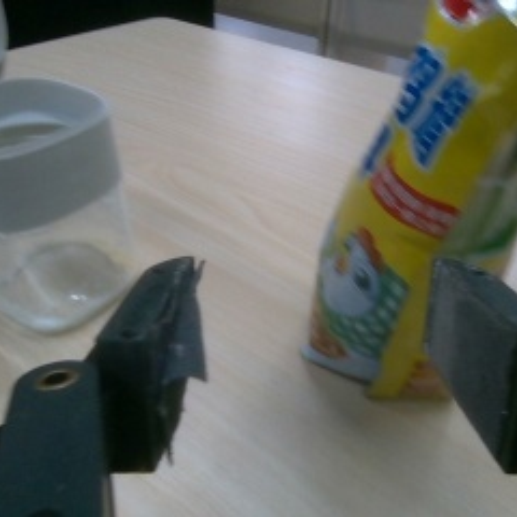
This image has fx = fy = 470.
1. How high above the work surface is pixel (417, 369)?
3.7 cm.
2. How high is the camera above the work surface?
19.2 cm.
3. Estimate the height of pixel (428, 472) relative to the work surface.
0.0 cm.
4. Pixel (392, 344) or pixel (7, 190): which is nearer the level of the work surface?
Pixel (392, 344).
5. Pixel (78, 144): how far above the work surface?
9.8 cm.
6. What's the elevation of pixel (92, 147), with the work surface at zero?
9.4 cm.
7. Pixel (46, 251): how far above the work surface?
4.9 cm.
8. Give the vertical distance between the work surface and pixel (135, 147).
0.0 cm.
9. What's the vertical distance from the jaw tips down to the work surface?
11.4 cm.
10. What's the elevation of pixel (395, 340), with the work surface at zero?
5.6 cm.
